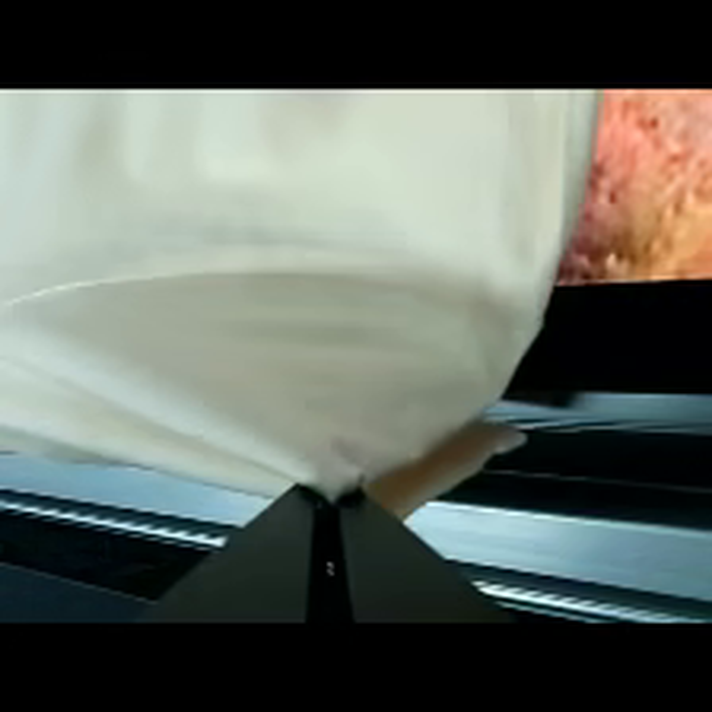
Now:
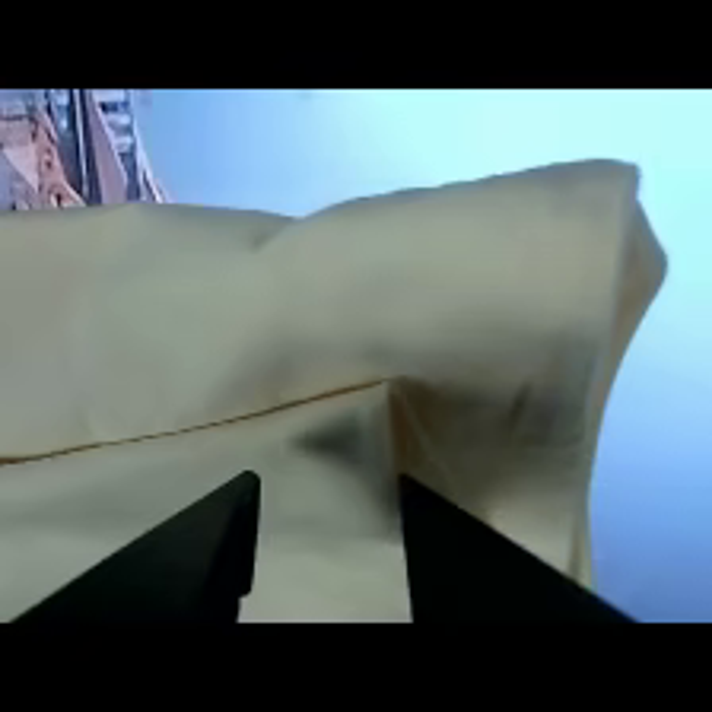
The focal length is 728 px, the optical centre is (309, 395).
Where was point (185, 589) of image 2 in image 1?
on the gripper
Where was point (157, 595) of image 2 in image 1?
on the gripper
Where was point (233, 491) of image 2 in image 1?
on the gripper
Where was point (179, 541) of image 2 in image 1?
on the gripper
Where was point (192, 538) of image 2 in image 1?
on the gripper
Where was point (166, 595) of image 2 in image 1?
on the gripper
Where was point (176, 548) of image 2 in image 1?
on the gripper
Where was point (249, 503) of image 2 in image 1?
on the gripper
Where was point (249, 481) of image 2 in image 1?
on the gripper
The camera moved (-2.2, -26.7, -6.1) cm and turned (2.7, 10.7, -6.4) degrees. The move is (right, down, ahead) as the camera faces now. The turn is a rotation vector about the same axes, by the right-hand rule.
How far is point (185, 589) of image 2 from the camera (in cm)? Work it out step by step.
Same point in image 1: it moves with the camera, so can't triangulate
Estimated depth ≈ 11.0 cm
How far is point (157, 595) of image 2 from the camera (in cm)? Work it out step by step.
Same point in image 1: it moves with the camera, so can't triangulate
Estimated depth ≈ 10.5 cm
